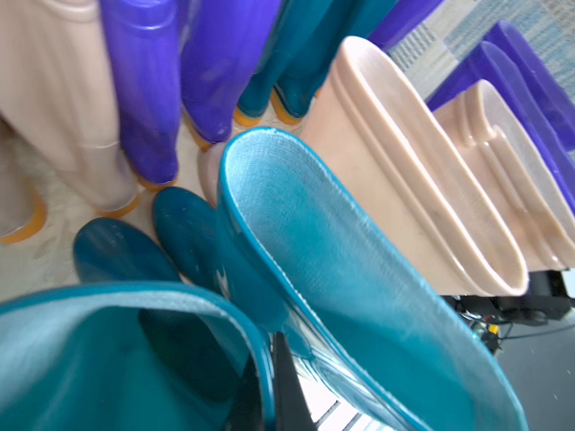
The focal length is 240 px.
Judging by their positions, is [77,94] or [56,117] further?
[56,117]

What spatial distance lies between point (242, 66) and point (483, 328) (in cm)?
60.0

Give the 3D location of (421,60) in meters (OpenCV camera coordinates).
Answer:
(0.379, -0.412, 0.698)

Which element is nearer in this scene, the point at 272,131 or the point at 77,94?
the point at 272,131

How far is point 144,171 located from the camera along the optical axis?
308 millimetres

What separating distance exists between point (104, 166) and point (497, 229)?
1.010 ft

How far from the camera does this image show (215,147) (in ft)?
1.25

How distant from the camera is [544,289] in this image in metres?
0.36

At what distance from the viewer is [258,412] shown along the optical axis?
0.06 m

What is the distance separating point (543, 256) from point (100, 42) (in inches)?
12.46

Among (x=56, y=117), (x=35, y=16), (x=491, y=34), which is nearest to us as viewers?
(x=35, y=16)

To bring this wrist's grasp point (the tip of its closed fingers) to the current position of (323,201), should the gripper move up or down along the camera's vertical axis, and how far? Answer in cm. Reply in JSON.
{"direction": "up", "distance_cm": 5.5}

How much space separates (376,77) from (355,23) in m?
0.21

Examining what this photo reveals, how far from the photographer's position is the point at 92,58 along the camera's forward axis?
4.99 inches

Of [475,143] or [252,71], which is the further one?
[252,71]

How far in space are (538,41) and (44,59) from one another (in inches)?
31.16

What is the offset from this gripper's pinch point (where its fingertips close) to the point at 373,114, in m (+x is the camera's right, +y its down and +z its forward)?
(0.054, -0.102, 0.043)

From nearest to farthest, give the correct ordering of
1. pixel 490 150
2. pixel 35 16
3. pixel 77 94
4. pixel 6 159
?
pixel 35 16 < pixel 77 94 < pixel 490 150 < pixel 6 159

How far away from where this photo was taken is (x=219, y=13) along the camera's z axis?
0.20 m

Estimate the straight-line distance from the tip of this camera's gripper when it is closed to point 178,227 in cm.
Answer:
25.4

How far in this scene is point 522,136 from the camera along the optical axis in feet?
0.65

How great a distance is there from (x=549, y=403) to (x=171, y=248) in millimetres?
725

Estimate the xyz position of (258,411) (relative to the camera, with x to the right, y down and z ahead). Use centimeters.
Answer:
(-0.8, 4.7, 6.2)

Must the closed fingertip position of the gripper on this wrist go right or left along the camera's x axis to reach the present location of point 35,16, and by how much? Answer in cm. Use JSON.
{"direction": "left", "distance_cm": 11.0}

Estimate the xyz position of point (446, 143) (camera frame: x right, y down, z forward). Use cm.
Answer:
(9.8, -4.2, 15.5)

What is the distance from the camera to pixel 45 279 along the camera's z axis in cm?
26.2

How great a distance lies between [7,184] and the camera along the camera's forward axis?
21.5 centimetres
